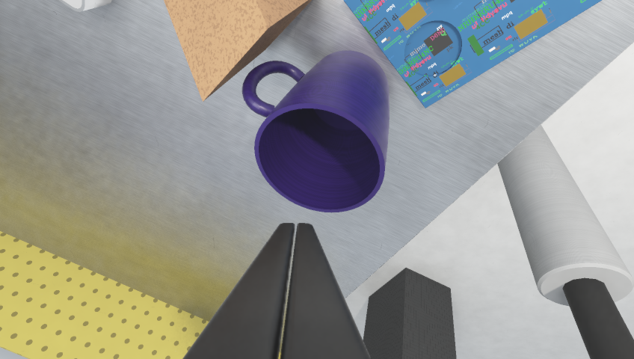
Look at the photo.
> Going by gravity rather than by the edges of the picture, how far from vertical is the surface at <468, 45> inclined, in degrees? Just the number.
90
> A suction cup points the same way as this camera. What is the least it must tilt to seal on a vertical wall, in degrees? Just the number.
47
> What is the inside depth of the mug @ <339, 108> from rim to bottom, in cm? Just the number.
11.2
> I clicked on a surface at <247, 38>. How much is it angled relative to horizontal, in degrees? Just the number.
35
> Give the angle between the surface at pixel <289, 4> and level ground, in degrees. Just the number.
90
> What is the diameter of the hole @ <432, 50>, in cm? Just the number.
4.4
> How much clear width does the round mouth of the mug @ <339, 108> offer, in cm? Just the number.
8.6
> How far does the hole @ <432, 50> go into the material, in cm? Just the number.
0.3
